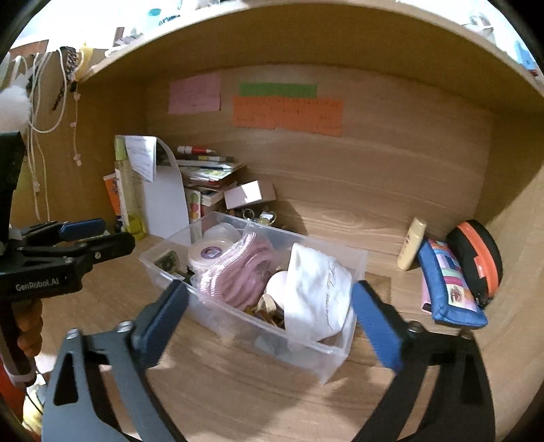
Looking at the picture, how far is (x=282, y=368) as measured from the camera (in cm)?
19.1

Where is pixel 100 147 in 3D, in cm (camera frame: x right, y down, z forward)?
(-36.9, -17.3, 32.5)

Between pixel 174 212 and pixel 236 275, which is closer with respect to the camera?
pixel 236 275

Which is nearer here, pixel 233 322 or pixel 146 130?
pixel 233 322

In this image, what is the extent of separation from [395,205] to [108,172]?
1.993 ft

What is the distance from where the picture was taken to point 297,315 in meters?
0.186

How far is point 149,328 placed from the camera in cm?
6.5

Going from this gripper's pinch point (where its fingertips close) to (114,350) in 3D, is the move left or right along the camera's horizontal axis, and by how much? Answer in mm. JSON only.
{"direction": "left", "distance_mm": 55}

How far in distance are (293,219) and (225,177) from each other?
16.4cm

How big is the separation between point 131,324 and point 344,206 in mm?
380

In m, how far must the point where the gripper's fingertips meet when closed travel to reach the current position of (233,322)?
0.089

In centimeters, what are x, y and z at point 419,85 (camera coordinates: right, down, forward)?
(25.6, -23.9, 22.7)

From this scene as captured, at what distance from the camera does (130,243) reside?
14.2 cm

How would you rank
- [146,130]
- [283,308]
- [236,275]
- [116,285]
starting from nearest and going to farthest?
1. [283,308]
2. [236,275]
3. [116,285]
4. [146,130]

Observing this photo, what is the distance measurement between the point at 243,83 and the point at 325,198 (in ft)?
0.903

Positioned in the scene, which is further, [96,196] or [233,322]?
[96,196]

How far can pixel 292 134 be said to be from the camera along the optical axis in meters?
0.354

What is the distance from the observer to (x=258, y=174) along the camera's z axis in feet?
1.350

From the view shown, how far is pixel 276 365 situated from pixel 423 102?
17.58 inches

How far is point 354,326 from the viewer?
158mm

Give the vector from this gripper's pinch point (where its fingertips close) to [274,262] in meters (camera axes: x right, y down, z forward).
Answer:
(0.006, 0.012, 0.151)

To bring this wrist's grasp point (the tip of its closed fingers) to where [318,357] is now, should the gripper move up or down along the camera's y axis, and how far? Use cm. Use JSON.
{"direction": "down", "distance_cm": 7.7}

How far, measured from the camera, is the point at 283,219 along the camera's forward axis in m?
0.433

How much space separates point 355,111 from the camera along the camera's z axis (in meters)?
0.297

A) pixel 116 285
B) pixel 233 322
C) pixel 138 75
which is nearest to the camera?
pixel 233 322

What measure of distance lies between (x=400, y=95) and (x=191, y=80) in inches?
16.47

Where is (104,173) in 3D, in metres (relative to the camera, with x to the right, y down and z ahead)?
(-0.369, -0.117, 0.356)
